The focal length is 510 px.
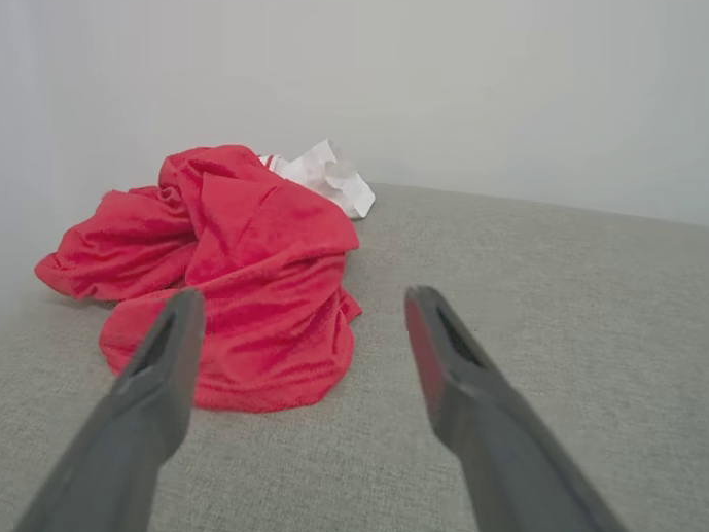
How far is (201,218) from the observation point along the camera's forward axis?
1.110 ft

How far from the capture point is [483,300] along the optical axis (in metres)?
0.35

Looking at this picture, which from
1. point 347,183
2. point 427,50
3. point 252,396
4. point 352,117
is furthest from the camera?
point 352,117

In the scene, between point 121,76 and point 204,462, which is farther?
point 121,76

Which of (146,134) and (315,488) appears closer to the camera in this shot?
(315,488)

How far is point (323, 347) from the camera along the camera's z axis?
28.5 cm

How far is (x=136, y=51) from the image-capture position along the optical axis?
2.353ft

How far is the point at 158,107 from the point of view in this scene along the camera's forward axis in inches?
29.89

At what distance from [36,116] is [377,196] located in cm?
64.4

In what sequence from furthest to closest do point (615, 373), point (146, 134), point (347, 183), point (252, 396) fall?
point (146, 134), point (347, 183), point (615, 373), point (252, 396)

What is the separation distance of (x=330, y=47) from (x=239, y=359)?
20.56 inches

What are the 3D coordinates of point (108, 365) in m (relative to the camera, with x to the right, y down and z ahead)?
(-0.146, 0.060, 0.298)

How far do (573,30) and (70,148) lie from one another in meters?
0.78

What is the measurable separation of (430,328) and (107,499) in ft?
0.19

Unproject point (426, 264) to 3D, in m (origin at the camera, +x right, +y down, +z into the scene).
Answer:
(0.053, -0.001, 0.392)

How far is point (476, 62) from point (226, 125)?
366 millimetres

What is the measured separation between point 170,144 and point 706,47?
721mm

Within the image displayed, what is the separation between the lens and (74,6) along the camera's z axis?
0.69m

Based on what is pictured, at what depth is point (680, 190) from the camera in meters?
0.69

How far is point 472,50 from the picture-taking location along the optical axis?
641 millimetres

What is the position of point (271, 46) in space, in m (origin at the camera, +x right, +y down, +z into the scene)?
(-0.114, -0.301, 0.681)

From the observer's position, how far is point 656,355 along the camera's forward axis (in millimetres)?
320
